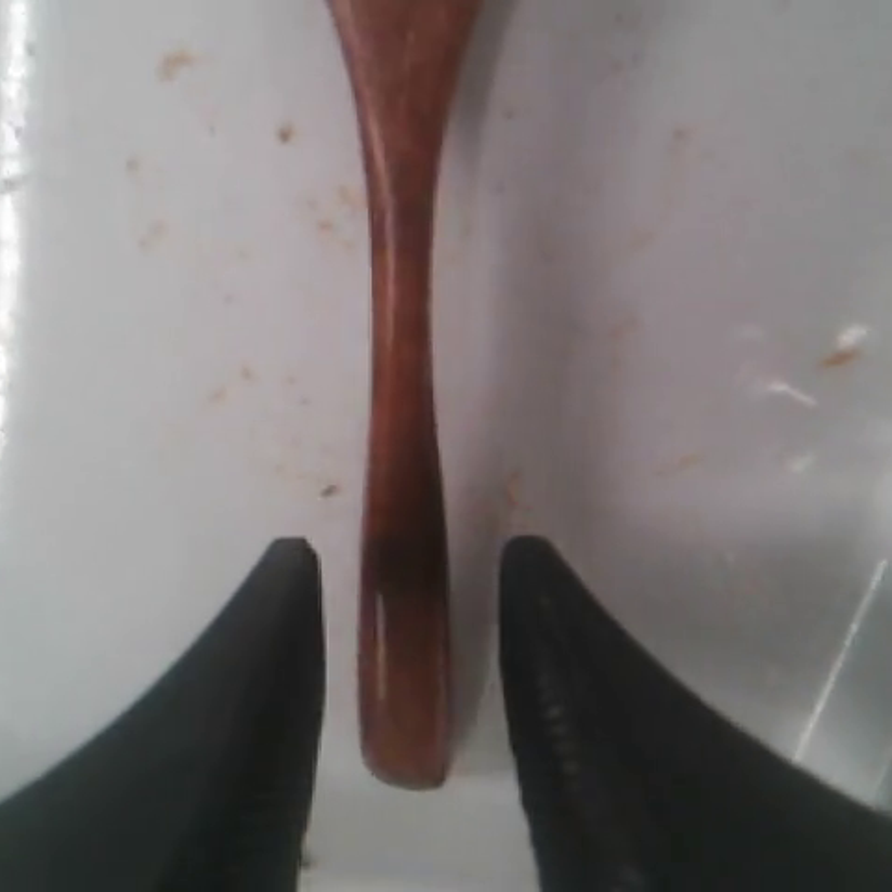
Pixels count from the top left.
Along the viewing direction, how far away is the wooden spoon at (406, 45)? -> 10.5 cm
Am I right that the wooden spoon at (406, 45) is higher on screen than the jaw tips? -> yes
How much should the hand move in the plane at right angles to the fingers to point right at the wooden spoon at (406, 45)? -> 0.1 cm to the right, then 7.4 cm up
